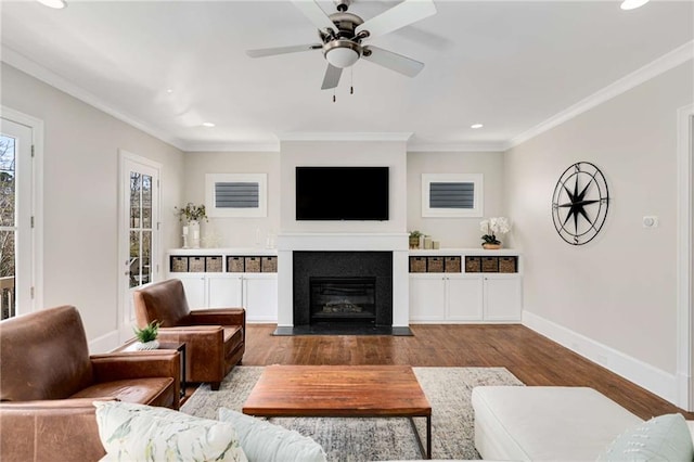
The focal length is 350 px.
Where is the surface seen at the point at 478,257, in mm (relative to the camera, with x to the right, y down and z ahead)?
(1955, 394, 5172)

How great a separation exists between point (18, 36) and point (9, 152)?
88 cm

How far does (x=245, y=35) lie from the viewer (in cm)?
245

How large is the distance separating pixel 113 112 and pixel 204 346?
288 cm

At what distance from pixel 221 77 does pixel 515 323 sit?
497 cm

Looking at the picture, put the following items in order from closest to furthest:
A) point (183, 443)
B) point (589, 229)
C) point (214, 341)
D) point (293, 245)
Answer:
1. point (183, 443)
2. point (214, 341)
3. point (589, 229)
4. point (293, 245)

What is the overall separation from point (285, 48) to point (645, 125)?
3.09 meters

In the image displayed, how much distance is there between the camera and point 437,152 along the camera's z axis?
572 centimetres

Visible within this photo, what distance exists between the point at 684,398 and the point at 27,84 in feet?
18.9

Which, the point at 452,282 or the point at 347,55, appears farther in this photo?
the point at 452,282

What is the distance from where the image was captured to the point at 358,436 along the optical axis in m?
2.33

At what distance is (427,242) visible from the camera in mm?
5504

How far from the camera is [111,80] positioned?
320 cm

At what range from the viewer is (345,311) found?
5121mm

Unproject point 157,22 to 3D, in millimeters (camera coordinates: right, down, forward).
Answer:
(-1234, -1362, 2273)

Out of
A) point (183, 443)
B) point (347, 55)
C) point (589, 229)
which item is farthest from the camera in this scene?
point (589, 229)

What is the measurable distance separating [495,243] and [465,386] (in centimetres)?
284

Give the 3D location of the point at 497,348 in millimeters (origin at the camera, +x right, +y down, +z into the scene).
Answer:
(1778, 1393, 4125)

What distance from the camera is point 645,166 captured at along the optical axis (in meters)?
3.02

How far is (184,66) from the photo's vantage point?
2.91 meters

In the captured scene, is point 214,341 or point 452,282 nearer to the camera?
point 214,341

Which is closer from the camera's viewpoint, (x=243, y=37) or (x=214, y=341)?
(x=243, y=37)

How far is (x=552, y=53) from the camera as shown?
2688mm
